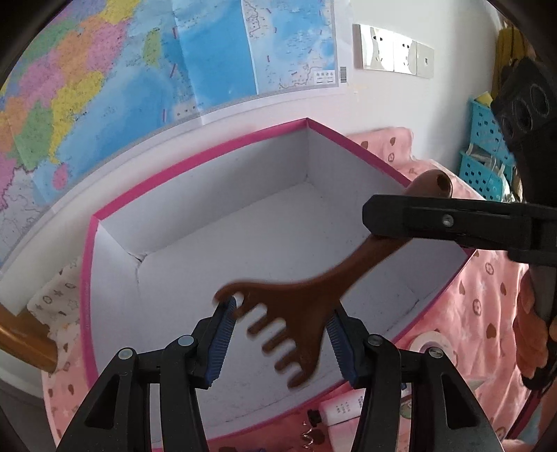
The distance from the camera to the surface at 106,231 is 19.8 cm.
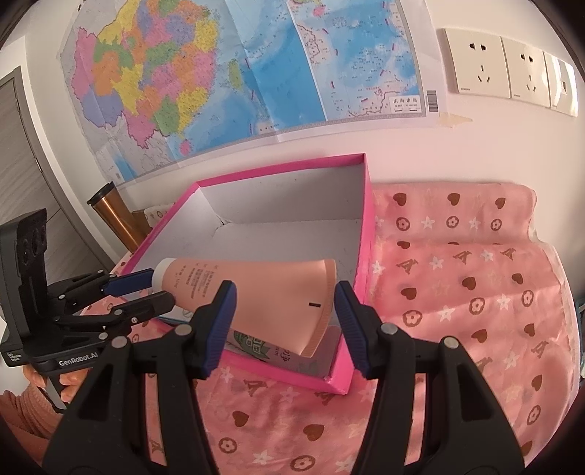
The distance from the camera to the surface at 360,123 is 25.4 cm.
